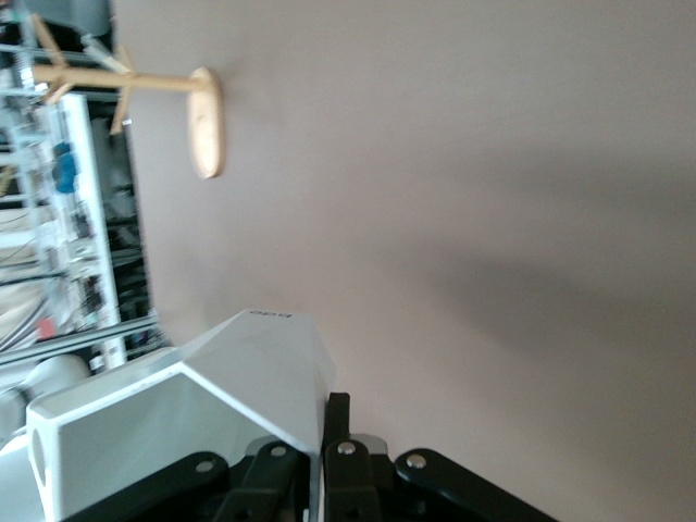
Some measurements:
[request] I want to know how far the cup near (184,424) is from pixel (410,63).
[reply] Roughly 41.0 centimetres.
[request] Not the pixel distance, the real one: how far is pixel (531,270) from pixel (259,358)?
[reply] Around 29.3 centimetres.
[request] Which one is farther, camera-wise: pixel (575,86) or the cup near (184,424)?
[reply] Pixel (575,86) is further away.
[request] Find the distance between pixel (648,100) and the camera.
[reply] Depth: 28.6 centimetres.
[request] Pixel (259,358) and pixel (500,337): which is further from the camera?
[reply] Pixel (500,337) is further.
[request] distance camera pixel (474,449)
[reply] Around 47.2 centimetres.
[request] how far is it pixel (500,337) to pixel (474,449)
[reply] It comes to 14.7 centimetres.
